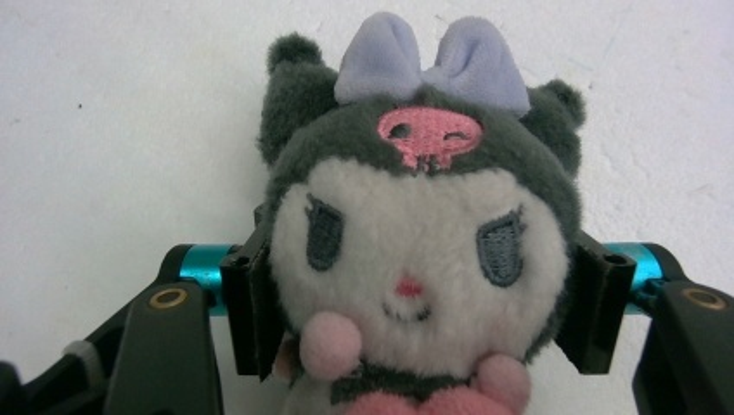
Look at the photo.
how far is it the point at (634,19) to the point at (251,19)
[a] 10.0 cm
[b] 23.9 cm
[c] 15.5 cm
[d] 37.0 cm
c

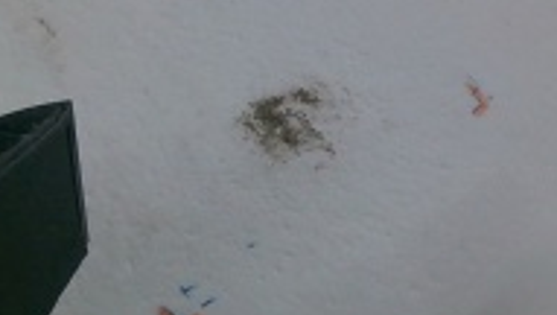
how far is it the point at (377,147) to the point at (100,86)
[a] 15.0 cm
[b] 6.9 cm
b

